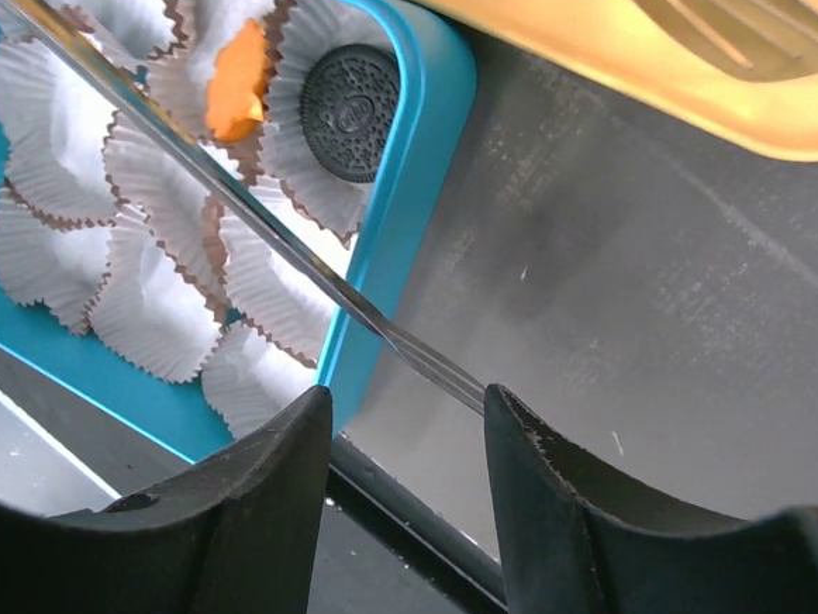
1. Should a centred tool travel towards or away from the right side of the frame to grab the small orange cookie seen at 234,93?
away from
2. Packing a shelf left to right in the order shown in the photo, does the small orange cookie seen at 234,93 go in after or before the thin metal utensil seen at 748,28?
before
